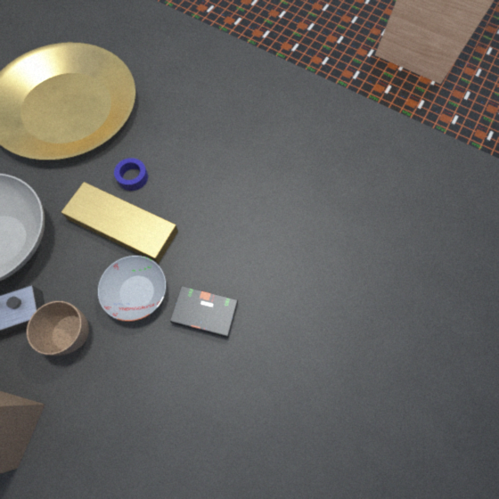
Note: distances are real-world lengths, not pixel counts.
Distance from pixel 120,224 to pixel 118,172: 9.3cm
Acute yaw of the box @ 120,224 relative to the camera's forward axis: 67°
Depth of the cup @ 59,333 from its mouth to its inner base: 4.7cm
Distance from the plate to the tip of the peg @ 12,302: 0.7cm
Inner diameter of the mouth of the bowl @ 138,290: 8.8cm
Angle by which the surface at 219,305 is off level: 0°
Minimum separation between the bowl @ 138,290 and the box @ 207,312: 1.9cm
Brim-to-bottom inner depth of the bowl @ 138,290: 2.5cm
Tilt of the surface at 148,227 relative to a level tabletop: 0°
